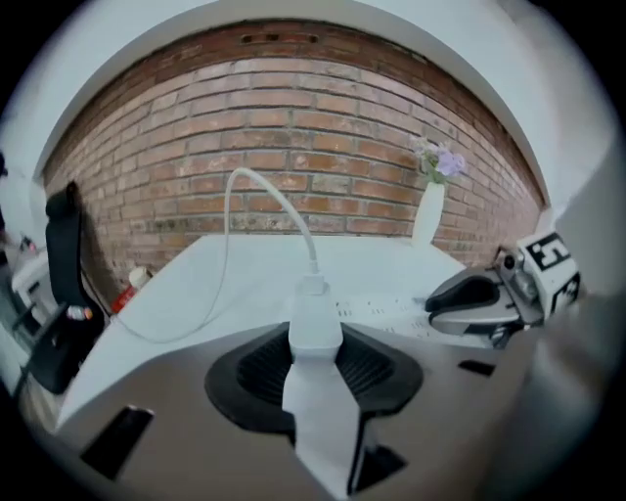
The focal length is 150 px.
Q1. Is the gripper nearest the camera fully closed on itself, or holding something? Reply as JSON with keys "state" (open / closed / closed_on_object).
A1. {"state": "closed_on_object"}

Q2. What's the 3D distance the surface at (385, 220) to the charger at (314, 325)?
A2. 477 millimetres

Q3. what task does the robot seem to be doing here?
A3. It seems to be handling a plug or adapter with a cable attached, possibly to plug it into the power strip on the table.

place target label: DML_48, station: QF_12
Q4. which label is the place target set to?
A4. The place target is set to DML_48.

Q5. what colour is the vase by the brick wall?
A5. The vase is white.

Q6. Does the charger at (314, 325) sit beyond the 50 millimetres mark from the camera?
A6. yes

